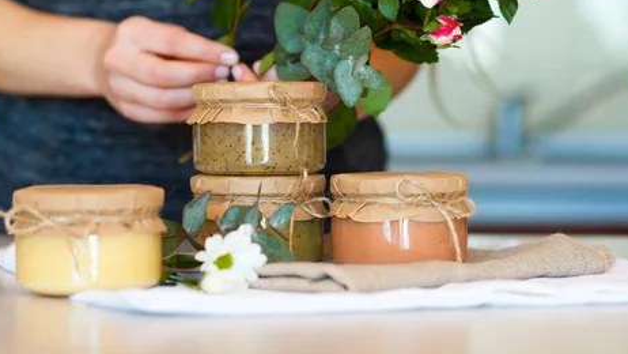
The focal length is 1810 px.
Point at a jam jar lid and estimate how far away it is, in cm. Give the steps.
Location: (91, 198)
Edges: (14, 198), (162, 199)
Apparent span = √((162 − 14)² + (199 − 198)²) = 148 px
Physical span ≈ 8.5 cm
Distance from the camera = focal length × physical span / apparent span = 1810 × 8.5 / 148 = 104.0 cm
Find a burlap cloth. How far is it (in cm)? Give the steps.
Location: (445, 272)
Edges: (252, 283), (613, 256)
Apparent span = √((613 − 252)² + (283 − 256)²) = 362 px
Physical span ≈ 21.2 cm
Distance from the camera = focal length × physical span / apparent span = 1810 × 21.2 / 362 = 106.0 cm
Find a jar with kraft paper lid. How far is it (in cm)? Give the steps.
Location: (86, 237)
Edges: (10, 233), (161, 236)
Apparent span = √((161 − 10)² + (236 − 233)²) = 151 px
Physical span ≈ 8.7 cm
Distance from the camera = focal length × physical span / apparent span = 1810 × 8.7 / 151 = 104.3 cm
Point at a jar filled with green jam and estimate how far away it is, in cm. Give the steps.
Location: (268, 204)
Edges: (192, 185), (322, 221)
Apparent span = √((322 − 192)² + (221 − 185)²) = 135 px
Physical span ≈ 8.3 cm
Distance from the camera = focal length × physical span / apparent span = 1810 × 8.3 / 135 = 111.3 cm
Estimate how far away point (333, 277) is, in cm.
102.6
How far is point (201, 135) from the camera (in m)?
1.13
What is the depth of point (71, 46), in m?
1.43
